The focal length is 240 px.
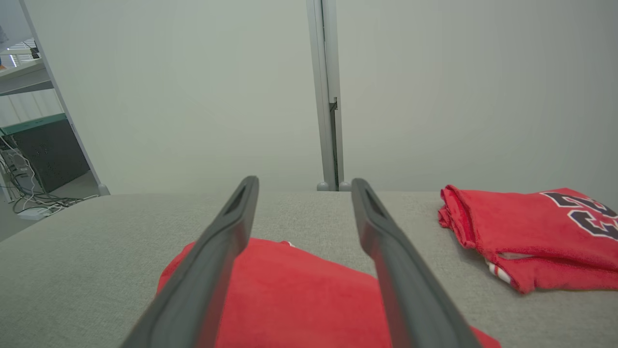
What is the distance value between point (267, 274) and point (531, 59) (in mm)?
707

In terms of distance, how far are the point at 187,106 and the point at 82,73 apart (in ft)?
1.41

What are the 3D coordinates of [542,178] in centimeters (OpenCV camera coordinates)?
(62.3, 2.0, 59.7)

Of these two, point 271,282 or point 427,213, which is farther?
point 427,213

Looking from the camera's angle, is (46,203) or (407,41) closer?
(407,41)

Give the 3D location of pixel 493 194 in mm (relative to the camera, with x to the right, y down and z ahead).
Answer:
(265, 33, 327)

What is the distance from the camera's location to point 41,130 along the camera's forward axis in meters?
1.59

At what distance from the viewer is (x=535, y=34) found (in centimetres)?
48.5

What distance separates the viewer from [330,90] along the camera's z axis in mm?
642

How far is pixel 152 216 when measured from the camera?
431mm

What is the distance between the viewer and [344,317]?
0.16m

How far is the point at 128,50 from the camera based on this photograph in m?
0.72

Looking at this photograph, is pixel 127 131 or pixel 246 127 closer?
pixel 246 127

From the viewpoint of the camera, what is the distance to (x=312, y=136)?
2.297 ft

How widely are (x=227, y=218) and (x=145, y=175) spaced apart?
104.4cm

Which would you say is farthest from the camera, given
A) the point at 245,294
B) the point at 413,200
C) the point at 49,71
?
the point at 49,71

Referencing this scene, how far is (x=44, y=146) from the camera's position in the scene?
62.89 inches

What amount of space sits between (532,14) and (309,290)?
70.6cm

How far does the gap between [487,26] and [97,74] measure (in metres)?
1.16

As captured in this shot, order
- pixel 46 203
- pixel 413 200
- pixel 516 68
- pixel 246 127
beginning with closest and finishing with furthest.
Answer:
pixel 413 200
pixel 516 68
pixel 246 127
pixel 46 203

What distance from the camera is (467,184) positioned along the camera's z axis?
0.65m

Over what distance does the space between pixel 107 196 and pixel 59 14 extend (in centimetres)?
67.8

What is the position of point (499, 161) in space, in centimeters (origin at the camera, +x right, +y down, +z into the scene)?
(50.9, -2.5, 60.8)
